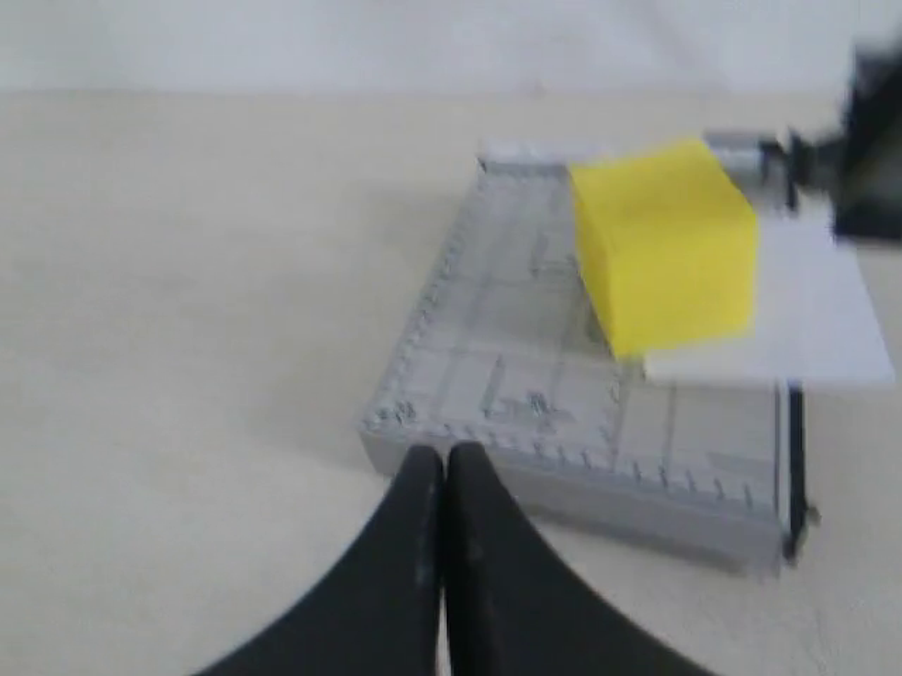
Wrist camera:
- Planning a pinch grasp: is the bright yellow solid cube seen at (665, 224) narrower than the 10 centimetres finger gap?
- Yep
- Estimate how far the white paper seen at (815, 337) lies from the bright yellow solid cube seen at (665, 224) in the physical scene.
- 9.0 centimetres or so.
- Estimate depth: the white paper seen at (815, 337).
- Maybe 30.6 centimetres.
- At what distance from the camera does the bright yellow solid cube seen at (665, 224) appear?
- It's about 28.1 centimetres away.
